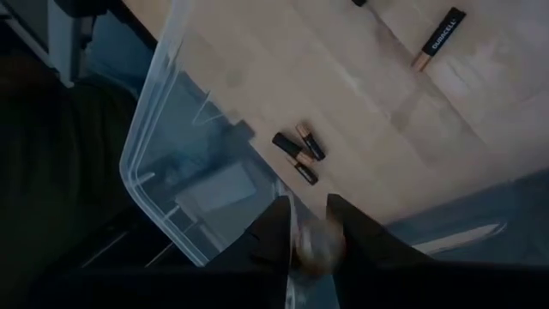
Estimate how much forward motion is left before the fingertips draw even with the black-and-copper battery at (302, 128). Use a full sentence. In the pointing direction, the distance still to close between the jaws and the black-and-copper battery at (302, 128) is 6.9 in.
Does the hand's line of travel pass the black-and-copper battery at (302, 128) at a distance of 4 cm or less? yes
